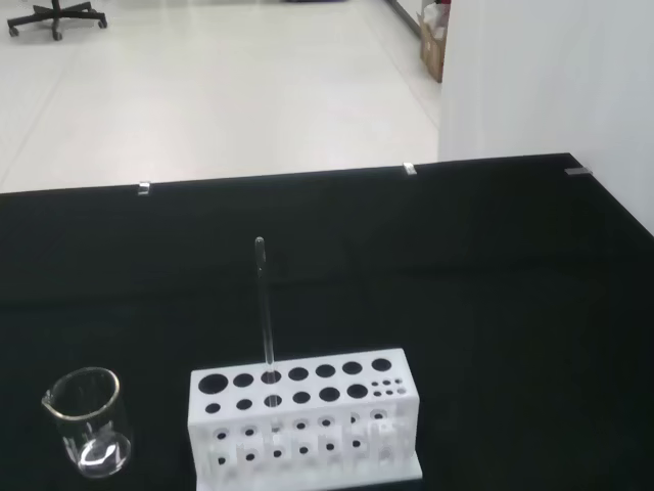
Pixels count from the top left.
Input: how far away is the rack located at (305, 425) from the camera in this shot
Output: 64.7 centimeters
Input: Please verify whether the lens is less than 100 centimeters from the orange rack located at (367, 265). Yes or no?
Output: I don't see an orange rack.
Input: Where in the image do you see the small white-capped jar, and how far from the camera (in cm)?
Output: This image doesn't seem to have a small white-capped jar in it.
